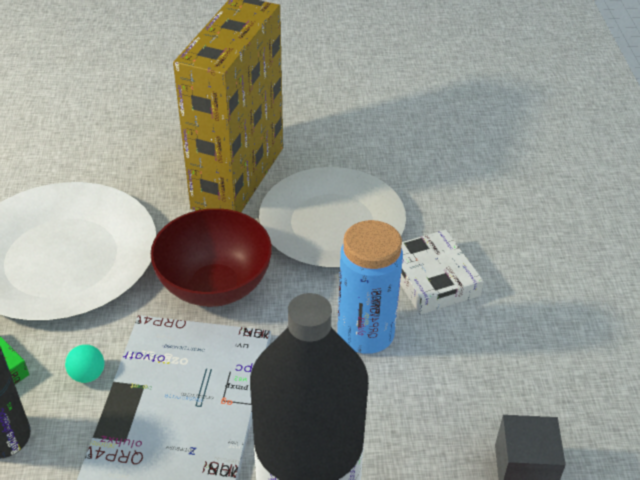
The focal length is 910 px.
**Question:** please estimate depth for the box at pixel (231, 104)
In cm, please. Number only.
**Answer:** 101.8

**Question:** If you measured straight from the box at pixel (231, 104) to the bowl at pixel (211, 256) with a ruler, what would you get? In cm, please. Number only.
**Answer:** 18.4

**Question:** Find the distance between pixel (563, 14) and the camera. In cm, please. Number only.
**Answer:** 149.4

**Question:** Estimate depth: the block at pixel (529, 448). In cm, please. Number only.
**Answer:** 84.1

**Question:** Pick the nearer of pixel (80, 203) and pixel (202, 402).
**Answer:** pixel (202, 402)

**Question:** camera to the bowl at pixel (211, 256) distance pls
In cm, please. Number only.
**Answer:** 107.8

**Question:** How far is it from the plate at pixel (325, 211) over to the block at pixel (529, 448)? In cm, please. Number only.
**Answer:** 42.0

**Question:** Please identify which of pixel (372, 449) and the plate at pixel (325, 211) is nearest the camera.
**Answer:** pixel (372, 449)

